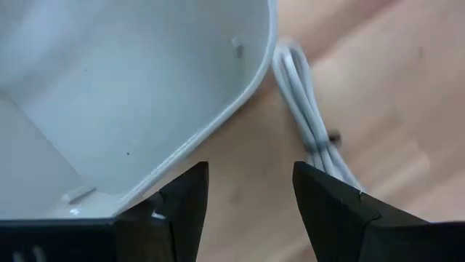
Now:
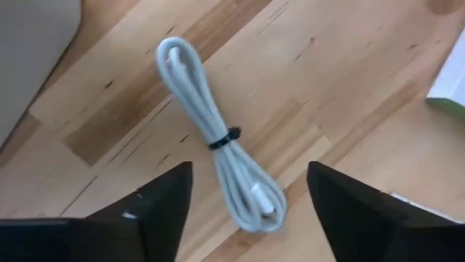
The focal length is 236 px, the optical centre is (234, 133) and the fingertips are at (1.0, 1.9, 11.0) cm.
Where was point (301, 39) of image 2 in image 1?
[408, 48]
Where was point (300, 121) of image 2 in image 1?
[397, 134]
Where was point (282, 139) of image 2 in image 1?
[378, 149]
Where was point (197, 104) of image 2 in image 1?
[303, 100]
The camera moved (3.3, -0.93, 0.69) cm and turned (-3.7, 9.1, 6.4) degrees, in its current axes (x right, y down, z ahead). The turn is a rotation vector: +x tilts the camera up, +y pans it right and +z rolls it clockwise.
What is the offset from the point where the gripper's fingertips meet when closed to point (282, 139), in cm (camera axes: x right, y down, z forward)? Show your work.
Match in image 1: (378, 149)
Lens distortion: small
With the camera's turn undone = (378, 149) rotated by (3.7, -9.1, -6.4) degrees = (331, 120)
Disparity in x = 331 - 282 = 49 px
Pixels from centre = 331 - 234 = 97 px
Depth = (focal length * move right - pixels from centre * move ahead) / disparity = (236 * 3.3 - 97 * 0.69) / 49 = (778.8 - 66.93) / 49 = 711.87 / 49 = 14.5 cm
Right of the camera = (x - centre x) * depth / focal length = (282 - 234) * 14.5 / 236 = 2.9 cm
Down from the camera = (y - centre y) * depth / focal length = (139 - 133) * 14.5 / 236 = 0.4 cm
From the fingertips = (right, down, depth) - fingertips = (2.9, 0.4, 14.5) - (1.0, 1.9, 11.0) = (1.9, -1.5, 3.5) cm
Between the fingers? no
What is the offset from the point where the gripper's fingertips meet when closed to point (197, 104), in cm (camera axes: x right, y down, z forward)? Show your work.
Match in image 1: (303, 100)
Lens distortion: small
With the camera's turn undone = (303, 100) rotated by (3.7, -9.1, -6.4) degrees = (260, 80)
Disparity in x = 260 - 197 = 63 px
Pixels from centre = 260 - 234 = 26 px
Depth = (focal length * move right - pixels from centre * move ahead) / disparity = (236 * 3.3 - 26 * 0.69) / 63 = (778.8 - 17.94) / 63 = 760.86 / 63 = 12.1 cm
Right of the camera = (x - centre x) * depth / focal length = (197 - 234) * 12.1 / 236 = -1.9 cm
Down from the camera = (y - centre y) * depth / focal length = (104 - 133) * 12.1 / 236 = -1.5 cm
From the fingertips = (right, down, depth) - fingertips = (-1.9, -1.5, 12.1) - (1.0, 1.9, 11.0) = (-2.9, -3.4, 1.1) cm
Between the fingers? no
